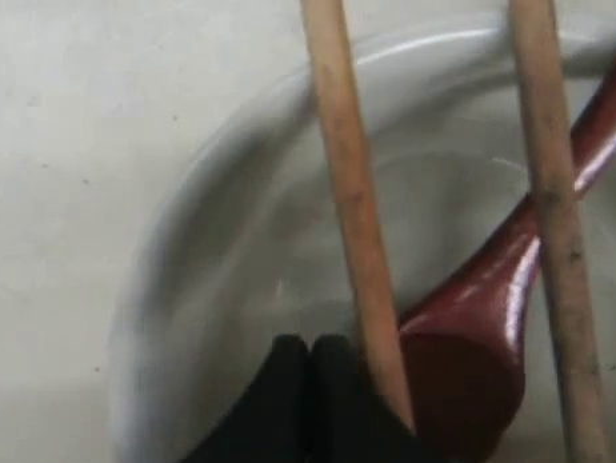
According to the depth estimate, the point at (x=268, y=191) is 13.2 centimeters from the camera.
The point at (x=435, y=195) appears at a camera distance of 15.4 centimeters.
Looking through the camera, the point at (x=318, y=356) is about 10.6 centimeters away.
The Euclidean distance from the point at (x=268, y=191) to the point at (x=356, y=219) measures 3.3 centimeters.
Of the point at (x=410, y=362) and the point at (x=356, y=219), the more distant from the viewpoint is the point at (x=410, y=362).
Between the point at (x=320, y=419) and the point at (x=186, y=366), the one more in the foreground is the point at (x=320, y=419).
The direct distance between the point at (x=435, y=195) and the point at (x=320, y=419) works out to 7.5 centimeters.
